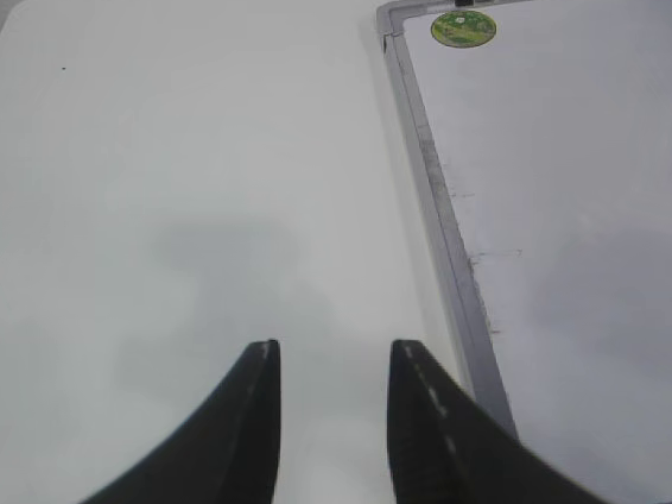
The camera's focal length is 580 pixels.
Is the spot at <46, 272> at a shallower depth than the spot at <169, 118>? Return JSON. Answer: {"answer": true}
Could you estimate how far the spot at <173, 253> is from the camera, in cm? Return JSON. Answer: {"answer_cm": 40.2}
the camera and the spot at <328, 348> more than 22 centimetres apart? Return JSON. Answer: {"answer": true}
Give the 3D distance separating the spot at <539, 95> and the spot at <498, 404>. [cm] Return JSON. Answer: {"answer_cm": 26.9}
